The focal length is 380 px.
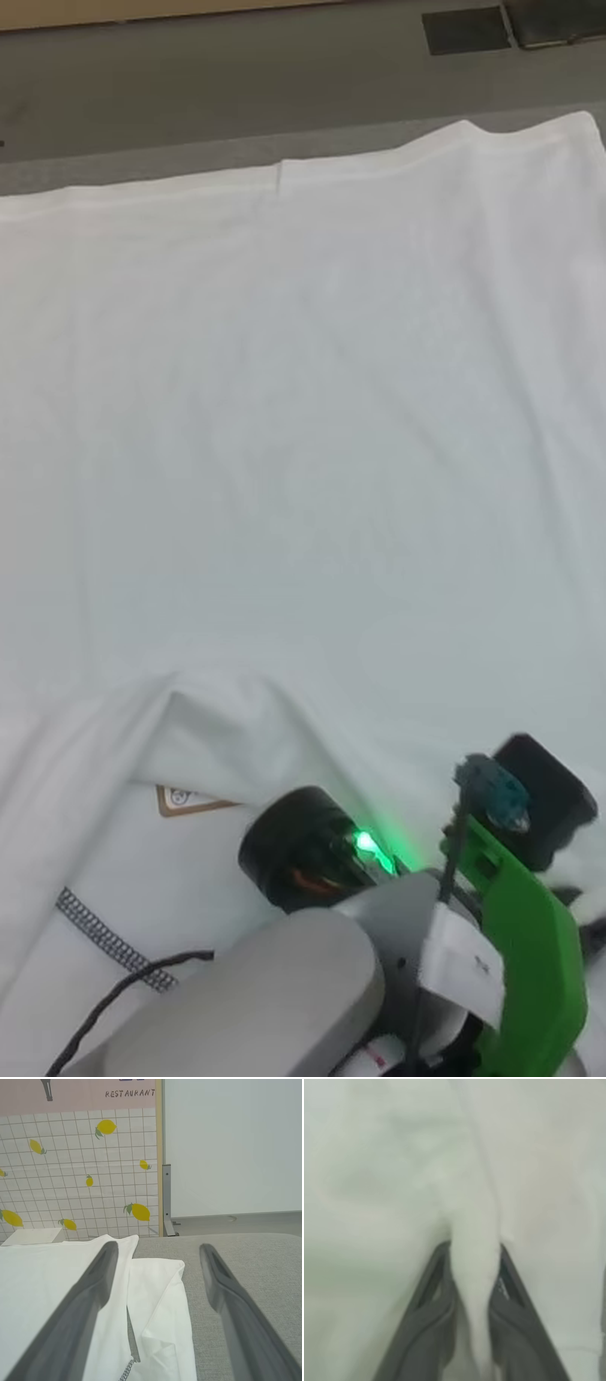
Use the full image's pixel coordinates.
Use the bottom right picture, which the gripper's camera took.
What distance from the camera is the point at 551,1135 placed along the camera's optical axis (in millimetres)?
150

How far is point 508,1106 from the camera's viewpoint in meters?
0.15

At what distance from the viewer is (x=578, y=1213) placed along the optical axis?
0.14 meters

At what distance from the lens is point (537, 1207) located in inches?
5.38

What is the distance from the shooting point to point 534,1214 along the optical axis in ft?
0.44

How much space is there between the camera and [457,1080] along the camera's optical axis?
14.6cm

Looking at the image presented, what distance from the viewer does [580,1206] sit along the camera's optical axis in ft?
0.46

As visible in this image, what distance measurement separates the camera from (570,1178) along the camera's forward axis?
0.14 m

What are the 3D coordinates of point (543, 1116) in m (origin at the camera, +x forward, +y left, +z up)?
(0.153, -0.036, 0.046)

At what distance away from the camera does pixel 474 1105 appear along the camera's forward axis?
0.14 m
